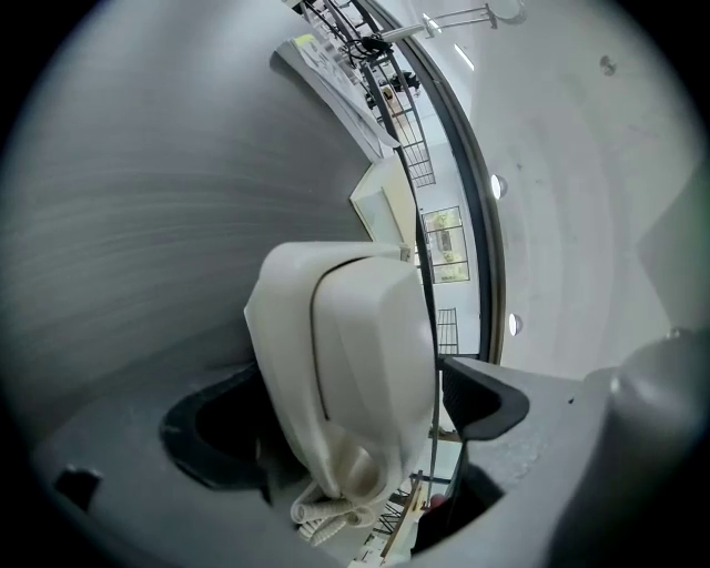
[request] how much deeper in the frame is the spot at pixel (417, 185) than the spot at pixel (208, 232)
(a) 5.828m
(b) 3.491m
[reply] a
[request] The spot at pixel (455, 314) farther than the spot at pixel (373, 182) by?
(a) 3.697m
(b) 2.201m
(c) 6.211m
(d) 1.310m
[reply] c
[request] From where this photo was taken, how far away is the spot at pixel (364, 165)?
(a) 0.259m
(b) 0.423m
[reply] a
[request] What's the z-distance of the spot at pixel (487, 243) from the camera?
(a) 0.402m
(b) 0.794m
[reply] a
[request] Kindly provide the distance between the spot at pixel (487, 243) and the spot at pixel (373, 182).
(a) 0.683m
(b) 0.401m
[reply] b
[request] What is the distance between the camera and the spot at pixel (225, 249)?
(a) 0.071m
(b) 0.118m
[reply] a
[request] How far from the spot at pixel (455, 314) is the spot at pixel (225, 249)?
(a) 14.367m
(b) 7.756m
[reply] b
